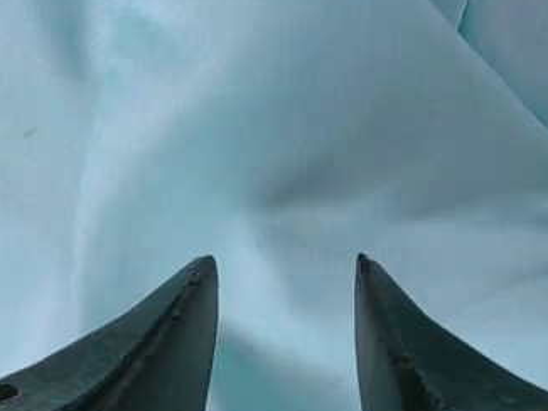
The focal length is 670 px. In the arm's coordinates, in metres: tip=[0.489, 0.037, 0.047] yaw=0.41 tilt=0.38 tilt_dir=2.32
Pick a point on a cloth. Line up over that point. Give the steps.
Cloth: pixel (493, 41)
Spot straight below the gripper: (285, 264)
Gap right in the picture ≈ 0.041 m
Gap up in the picture ≈ 0.047 m
Picture right, in the arm's axes = (cos(yaw), sin(yaw)) = (cos(0.41), sin(0.41)) = (0.917, 0.399)
Picture up, in the arm's axes = (-sin(yaw), cos(yaw)) = (-0.399, 0.917)
Move = gap right × picture right + gap up × picture up = 0.041 × (0.917, 0.399) + 0.047 × (-0.399, 0.917) = (0.019, 0.059) m
New position = tip + move = (0.489, 0.037) + (0.019, 0.059) = (0.508, 0.096) m
Distance to move = √(0.019² + 0.059²) = 0.062 m
Lined up already (within 0.02 m)? 0.062 ≥ 0.02, so no
